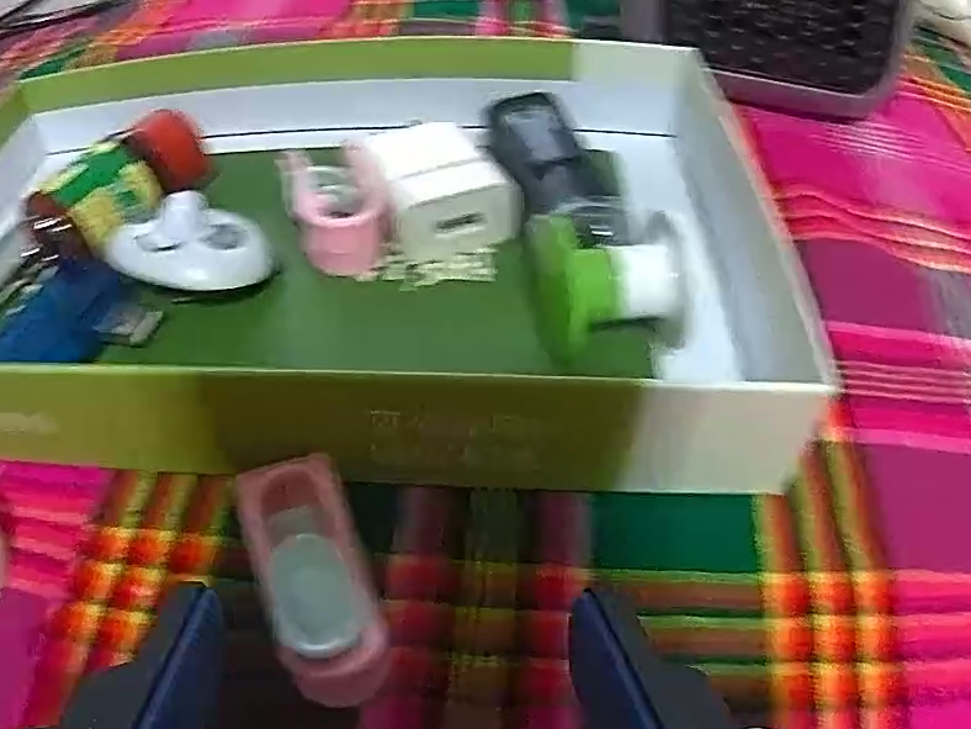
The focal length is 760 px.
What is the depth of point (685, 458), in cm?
14.2
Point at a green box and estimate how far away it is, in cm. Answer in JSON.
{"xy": [726, 412], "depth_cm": 13.0}
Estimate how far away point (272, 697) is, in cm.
13.2
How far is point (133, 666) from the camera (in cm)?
9.2
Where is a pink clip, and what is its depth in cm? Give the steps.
Location: (302, 535)
Edge pixels: (279, 464), (353, 706)
Size in pixels = sqrt((353 - 279)**2 + (706 - 464)**2) = 253 px
Actual size ~ 4.6 cm
Distance = focal length * actual size / size in pixels = 760 * 4.6 / 253 = 13.8 cm
